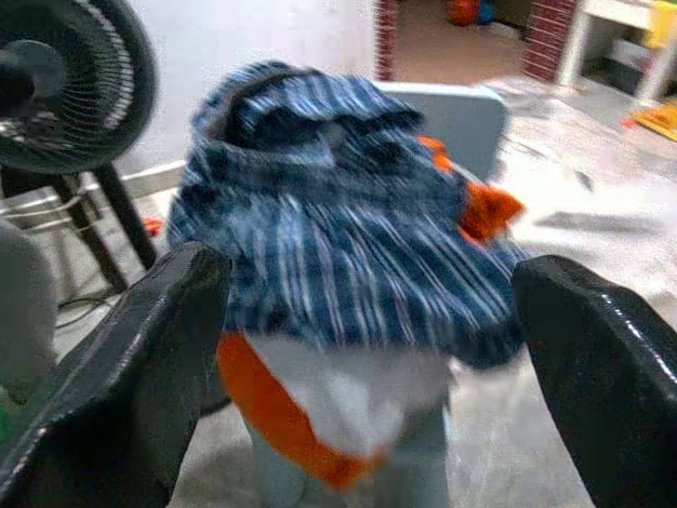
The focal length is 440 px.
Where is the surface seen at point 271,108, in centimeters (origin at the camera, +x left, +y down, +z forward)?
(5.1, -11.0, 33.3)

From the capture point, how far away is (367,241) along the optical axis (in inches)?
10.63

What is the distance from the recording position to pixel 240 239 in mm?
270

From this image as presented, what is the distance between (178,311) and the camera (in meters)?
0.07

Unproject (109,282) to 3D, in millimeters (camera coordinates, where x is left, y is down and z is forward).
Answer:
(600, 76, 1146)

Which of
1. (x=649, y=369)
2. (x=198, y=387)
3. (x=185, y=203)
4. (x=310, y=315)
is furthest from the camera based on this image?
(x=185, y=203)

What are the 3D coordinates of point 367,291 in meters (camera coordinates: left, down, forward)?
(-0.016, 0.021, 0.246)

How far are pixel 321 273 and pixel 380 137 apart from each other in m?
0.13

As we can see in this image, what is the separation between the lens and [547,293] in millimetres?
87

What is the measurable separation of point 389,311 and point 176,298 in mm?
184

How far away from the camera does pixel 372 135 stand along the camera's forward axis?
327 mm

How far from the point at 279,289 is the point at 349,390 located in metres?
0.07

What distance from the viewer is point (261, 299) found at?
0.25 metres

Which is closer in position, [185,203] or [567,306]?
[567,306]

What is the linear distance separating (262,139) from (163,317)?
28.2 cm

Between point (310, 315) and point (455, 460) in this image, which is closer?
point (310, 315)

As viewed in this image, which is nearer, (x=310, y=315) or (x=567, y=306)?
(x=567, y=306)

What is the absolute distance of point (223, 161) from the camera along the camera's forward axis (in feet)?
0.96

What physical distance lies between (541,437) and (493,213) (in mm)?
610

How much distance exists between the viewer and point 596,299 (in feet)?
0.24

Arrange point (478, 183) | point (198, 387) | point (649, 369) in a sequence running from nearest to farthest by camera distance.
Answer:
point (649, 369)
point (198, 387)
point (478, 183)

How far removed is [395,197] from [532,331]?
0.726 ft

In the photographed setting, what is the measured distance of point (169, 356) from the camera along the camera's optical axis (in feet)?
0.23
